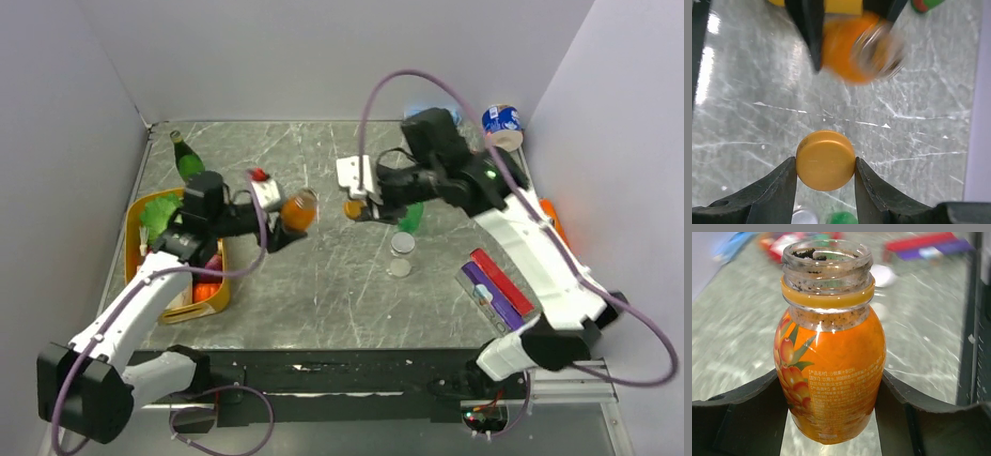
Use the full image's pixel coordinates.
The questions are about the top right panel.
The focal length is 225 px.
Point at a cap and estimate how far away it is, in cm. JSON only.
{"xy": [825, 160], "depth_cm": 13.9}
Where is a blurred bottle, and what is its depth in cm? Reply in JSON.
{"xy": [860, 49], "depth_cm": 18.0}
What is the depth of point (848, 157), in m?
0.139
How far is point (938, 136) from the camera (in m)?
0.616
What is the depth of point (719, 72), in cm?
42.8
